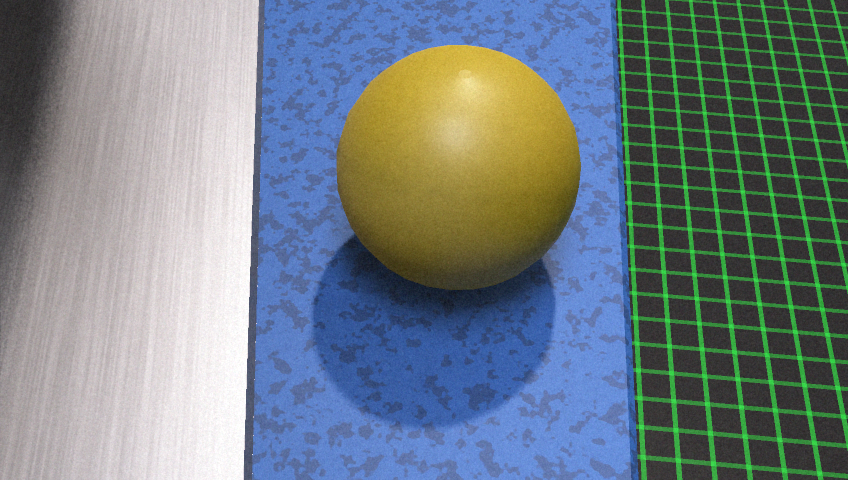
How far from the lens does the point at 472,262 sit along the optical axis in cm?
23.4

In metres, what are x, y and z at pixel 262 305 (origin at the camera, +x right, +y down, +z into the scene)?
(-0.039, 0.016, 0.260)

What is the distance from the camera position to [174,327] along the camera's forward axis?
23.4 centimetres

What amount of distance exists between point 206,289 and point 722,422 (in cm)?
105.4

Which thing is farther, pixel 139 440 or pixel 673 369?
pixel 673 369

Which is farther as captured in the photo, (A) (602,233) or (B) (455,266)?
(A) (602,233)

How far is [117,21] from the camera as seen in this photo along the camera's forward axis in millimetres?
303

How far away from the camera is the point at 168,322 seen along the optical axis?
0.770 feet

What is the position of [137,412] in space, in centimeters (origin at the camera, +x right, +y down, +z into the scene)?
(-5.8, 3.5, 22.0)

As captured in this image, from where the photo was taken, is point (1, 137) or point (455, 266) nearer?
point (455, 266)

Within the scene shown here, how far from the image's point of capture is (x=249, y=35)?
0.986 feet

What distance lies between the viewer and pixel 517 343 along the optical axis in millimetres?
255

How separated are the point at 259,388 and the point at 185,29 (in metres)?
0.11

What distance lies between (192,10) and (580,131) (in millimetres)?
115

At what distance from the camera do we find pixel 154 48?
11.63 inches

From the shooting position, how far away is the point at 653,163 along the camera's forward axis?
1473mm

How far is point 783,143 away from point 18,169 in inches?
54.56
